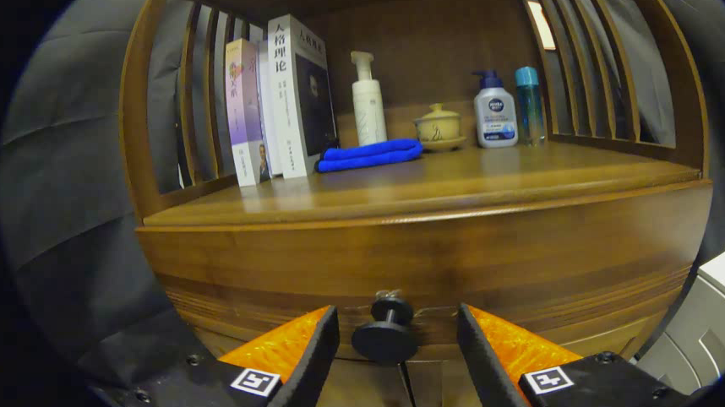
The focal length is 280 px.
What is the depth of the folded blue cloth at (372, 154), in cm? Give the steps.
Physical span ≈ 13.4 cm
Opposite edges: (318, 162), (422, 148)
Span in pixels = √((422 - 318)² + (162 - 148)²) = 105 px
Distance = focal length × physical span / span in pixels = 280 × 13.4 / 105 = 35.7 cm
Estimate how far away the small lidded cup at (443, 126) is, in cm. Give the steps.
Physical span ≈ 7.1 cm
Opposite edges: (415, 134), (460, 122)
Span in pixels = √((460 - 415)² + (134 - 122)²) = 47 px
Distance = focal length × physical span / span in pixels = 280 × 7.1 / 47 = 42.3 cm
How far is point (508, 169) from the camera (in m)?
0.216
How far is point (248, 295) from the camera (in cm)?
18.0
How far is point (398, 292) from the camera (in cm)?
16.2
